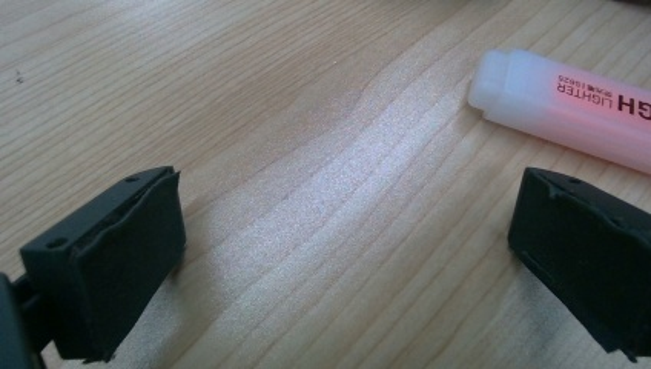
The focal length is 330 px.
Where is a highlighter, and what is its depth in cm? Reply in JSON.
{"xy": [567, 108], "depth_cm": 9.9}
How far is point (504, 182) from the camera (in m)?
0.104
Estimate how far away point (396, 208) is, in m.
0.100
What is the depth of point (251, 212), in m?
0.099
